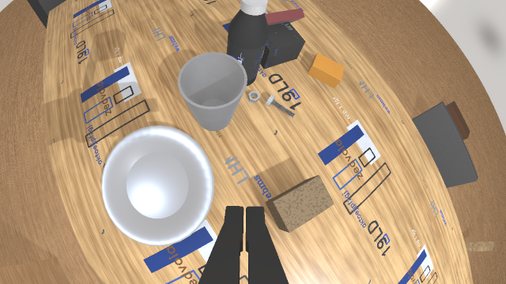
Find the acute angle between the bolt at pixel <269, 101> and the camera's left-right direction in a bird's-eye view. 33 degrees
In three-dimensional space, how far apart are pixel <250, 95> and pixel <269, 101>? 3.3 cm
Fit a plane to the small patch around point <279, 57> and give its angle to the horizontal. 90 degrees
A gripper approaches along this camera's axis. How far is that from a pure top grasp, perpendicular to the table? 19 degrees
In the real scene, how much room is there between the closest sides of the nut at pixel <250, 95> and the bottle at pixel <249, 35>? 1.6 cm
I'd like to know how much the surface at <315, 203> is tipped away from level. 0 degrees
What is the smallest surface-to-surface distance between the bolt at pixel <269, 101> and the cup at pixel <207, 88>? 5.1 cm
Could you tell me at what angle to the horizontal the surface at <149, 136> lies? 20 degrees
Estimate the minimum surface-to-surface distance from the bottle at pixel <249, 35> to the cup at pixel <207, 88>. 2.2 cm
